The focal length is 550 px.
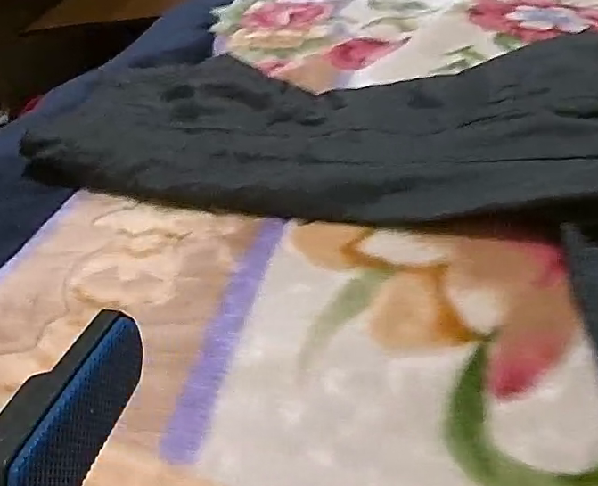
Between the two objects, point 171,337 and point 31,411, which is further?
point 171,337

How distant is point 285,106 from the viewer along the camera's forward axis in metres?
0.359

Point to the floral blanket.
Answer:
(313, 368)

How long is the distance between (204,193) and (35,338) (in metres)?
0.124

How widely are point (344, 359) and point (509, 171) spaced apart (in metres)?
0.130

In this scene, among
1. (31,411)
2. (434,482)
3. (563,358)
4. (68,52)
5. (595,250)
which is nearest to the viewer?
(31,411)

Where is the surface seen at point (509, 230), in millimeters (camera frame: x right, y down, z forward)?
(103, -5, 260)

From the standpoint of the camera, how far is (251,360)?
224 millimetres

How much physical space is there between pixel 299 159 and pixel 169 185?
77mm

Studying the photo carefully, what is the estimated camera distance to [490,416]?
0.618 ft

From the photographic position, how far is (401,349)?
219mm

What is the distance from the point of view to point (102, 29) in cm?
95.6

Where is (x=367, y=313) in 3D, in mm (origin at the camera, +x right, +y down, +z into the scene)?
(29, 30, 236)

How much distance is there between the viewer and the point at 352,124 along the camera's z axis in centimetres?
33.9

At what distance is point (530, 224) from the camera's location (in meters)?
0.261

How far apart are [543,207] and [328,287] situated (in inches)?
4.38

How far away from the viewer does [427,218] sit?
0.264 metres

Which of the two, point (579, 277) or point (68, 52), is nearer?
point (579, 277)
